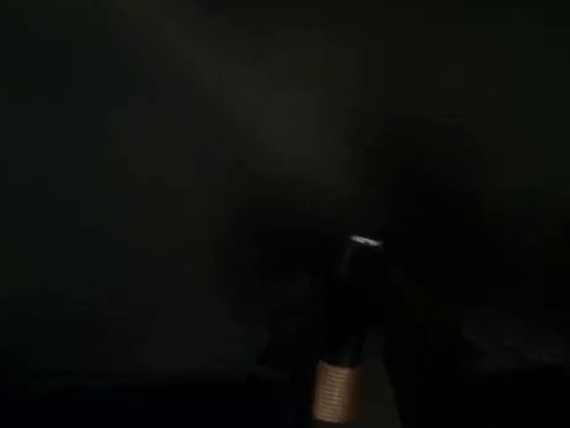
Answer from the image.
- depth to the spot at [362, 213]: 9.1 cm
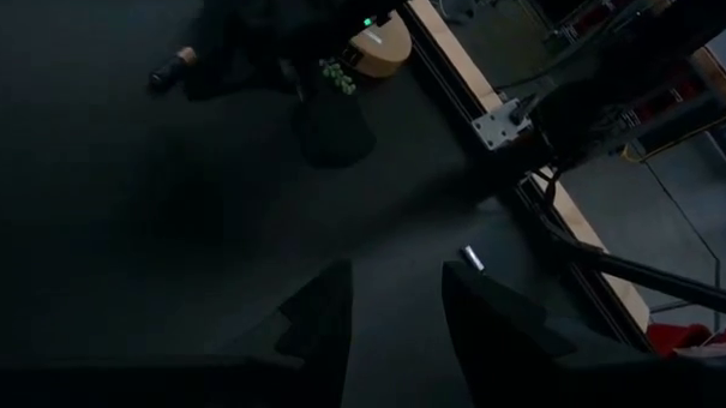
- depth to the spot at [610, 175]: 330.2 cm
